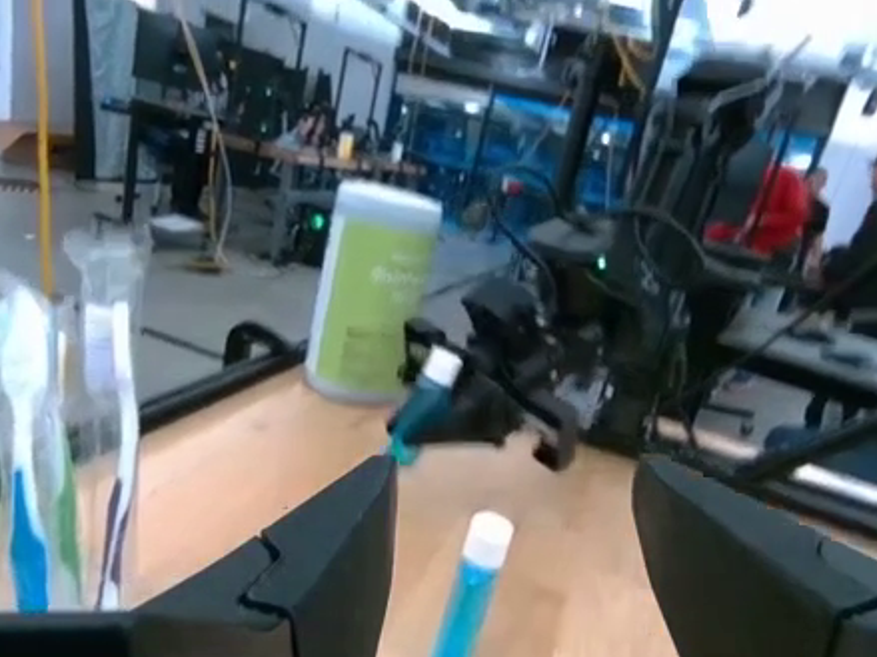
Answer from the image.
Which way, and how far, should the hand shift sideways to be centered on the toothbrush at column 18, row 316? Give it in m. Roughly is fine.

0.16 metres to the left

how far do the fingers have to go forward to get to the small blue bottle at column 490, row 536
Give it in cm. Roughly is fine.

Approx. 18 centimetres

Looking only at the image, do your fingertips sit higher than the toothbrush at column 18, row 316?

No

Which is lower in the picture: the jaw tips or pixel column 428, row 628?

Pixel column 428, row 628

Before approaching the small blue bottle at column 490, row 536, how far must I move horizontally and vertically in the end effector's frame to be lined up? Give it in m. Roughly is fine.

0.01 metres to the right, then 0.14 metres down

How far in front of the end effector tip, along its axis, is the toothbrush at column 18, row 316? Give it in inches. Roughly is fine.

Approx. 5 inches

